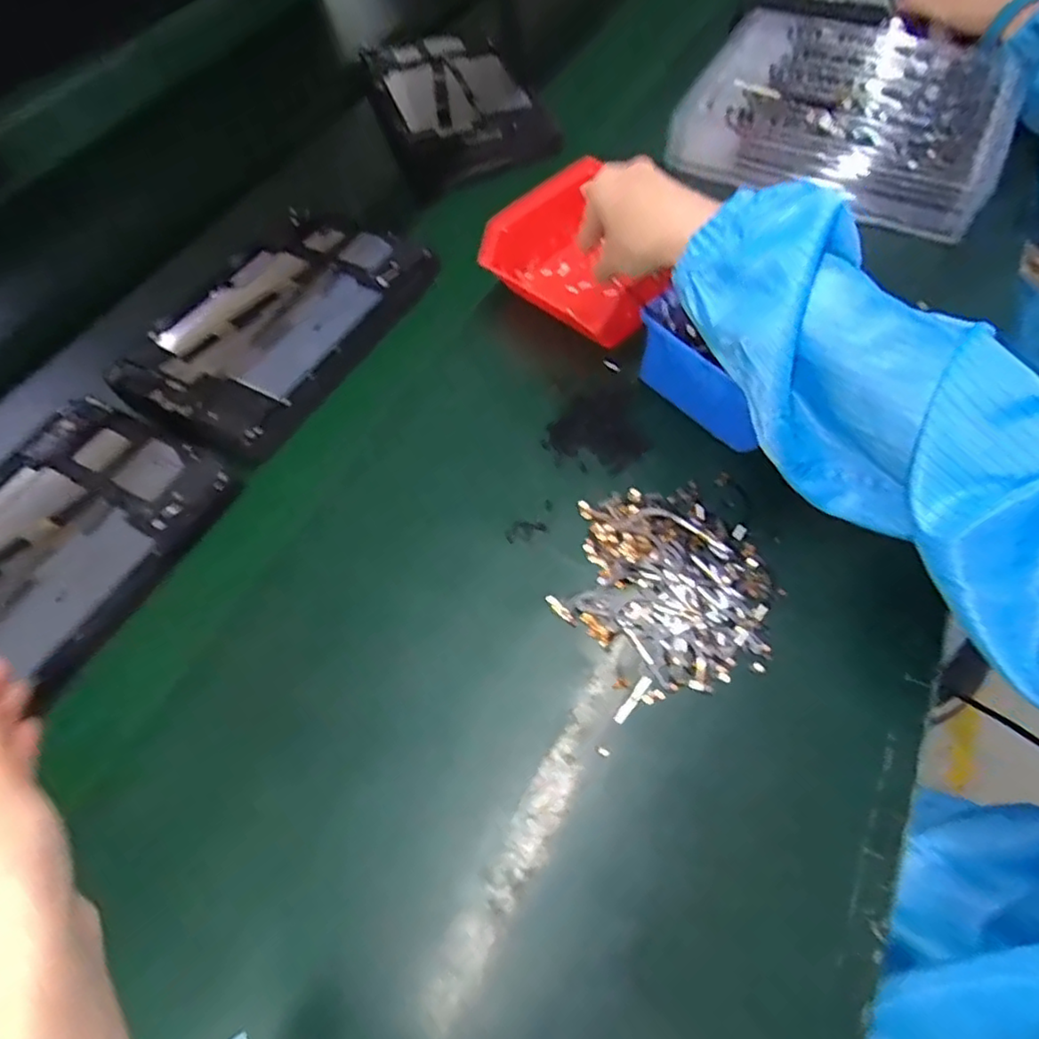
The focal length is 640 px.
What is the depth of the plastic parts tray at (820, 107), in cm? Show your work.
Edges: (690, 85), (1008, 154)
Physical span ≈ 31.6 cm
Apparent span = √((1008 - 690)² + (154 - 85)²) = 325 px
Depth = focal length · physical span / apparent span = 640 · 31.6 / 325 = 62.2 cm
